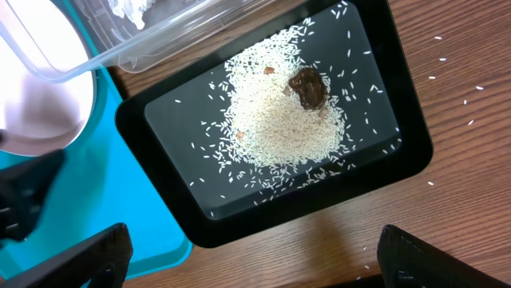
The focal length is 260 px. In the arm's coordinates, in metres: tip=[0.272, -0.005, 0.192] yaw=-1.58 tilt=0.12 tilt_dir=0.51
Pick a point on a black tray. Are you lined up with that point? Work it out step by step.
Black tray: at (160, 127)
Spot straight below the gripper: (265, 118)
Offset right in the picture ≈ -0.120 m
Offset up in the picture ≈ -0.014 m
Picture right, in the arm's axes = (cos(yaw), sin(yaw)) = (cos(-1.58), sin(-1.58)) = (-0.009, -1.000)
Picture up, in the arm's axes = (-sin(yaw), cos(yaw)) = (1.000, -0.009)
Move = offset right × picture right + offset up × picture up = -0.120 × (-0.009, -1.000) + (-0.014) × (1.000, -0.009) = (-0.013, 0.120) m
New position = tip + move = (0.272, -0.005) + (-0.013, 0.120) = (0.259, 0.115) m
Distance to move = √((-0.013)² + 0.120²) = 0.121 m
Lined up (within 0.02 m)? 0.121 ≥ 0.02, so no
